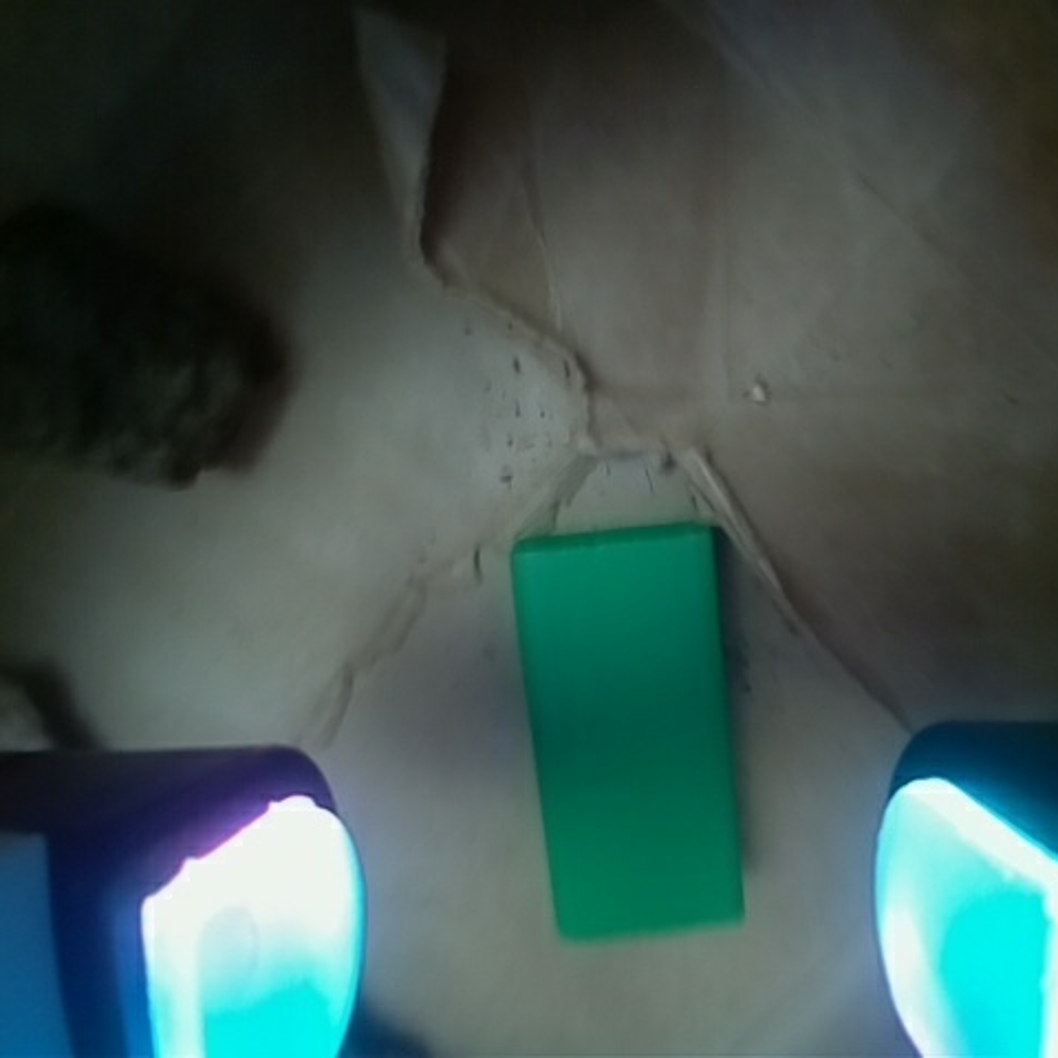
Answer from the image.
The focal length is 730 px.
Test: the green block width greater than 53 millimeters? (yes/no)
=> no
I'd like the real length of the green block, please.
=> 60 millimeters
